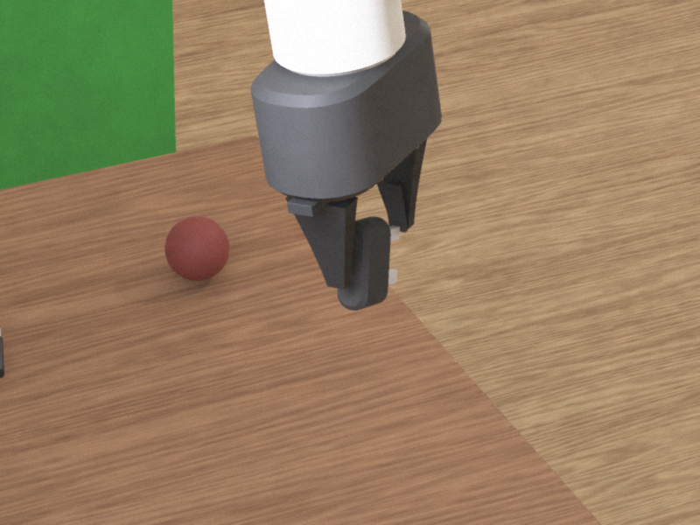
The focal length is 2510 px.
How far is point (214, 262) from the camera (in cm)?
177.5
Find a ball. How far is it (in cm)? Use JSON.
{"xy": [197, 248], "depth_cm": 176.7}
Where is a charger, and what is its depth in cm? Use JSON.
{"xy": [370, 264], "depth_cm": 120.5}
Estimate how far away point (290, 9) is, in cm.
113.0
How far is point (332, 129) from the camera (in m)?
1.13
